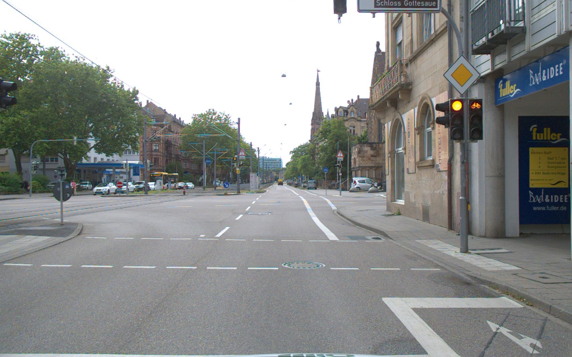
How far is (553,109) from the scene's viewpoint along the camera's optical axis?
12.3 m

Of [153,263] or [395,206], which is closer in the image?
[153,263]

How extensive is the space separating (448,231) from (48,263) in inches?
386

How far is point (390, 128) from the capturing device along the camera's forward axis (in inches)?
828

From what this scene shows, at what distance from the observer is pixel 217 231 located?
1403cm

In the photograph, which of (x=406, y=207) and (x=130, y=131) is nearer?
(x=406, y=207)

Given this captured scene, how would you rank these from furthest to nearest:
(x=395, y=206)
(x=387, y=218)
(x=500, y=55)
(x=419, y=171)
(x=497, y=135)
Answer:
(x=395, y=206)
(x=387, y=218)
(x=419, y=171)
(x=497, y=135)
(x=500, y=55)

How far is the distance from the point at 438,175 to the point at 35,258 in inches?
439

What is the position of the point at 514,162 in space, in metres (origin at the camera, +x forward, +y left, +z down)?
(12.30, -5.72, -0.32)

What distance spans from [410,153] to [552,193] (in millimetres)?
6165

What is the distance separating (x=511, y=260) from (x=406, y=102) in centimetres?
1045

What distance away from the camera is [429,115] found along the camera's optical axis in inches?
654

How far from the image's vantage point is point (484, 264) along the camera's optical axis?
8591mm

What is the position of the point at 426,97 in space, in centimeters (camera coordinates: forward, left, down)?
(1597, -450, -248)

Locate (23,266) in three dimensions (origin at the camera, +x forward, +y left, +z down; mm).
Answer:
(7831, 4356, 1415)

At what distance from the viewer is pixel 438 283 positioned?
6.96 m

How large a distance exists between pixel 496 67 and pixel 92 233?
36.9 feet

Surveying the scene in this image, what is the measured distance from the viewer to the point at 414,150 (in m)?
17.4

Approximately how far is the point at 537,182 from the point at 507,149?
1118 mm

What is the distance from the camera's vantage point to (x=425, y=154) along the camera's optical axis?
54.9ft

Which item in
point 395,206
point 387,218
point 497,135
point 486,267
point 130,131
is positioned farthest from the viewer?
point 130,131

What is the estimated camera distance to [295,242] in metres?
11.8
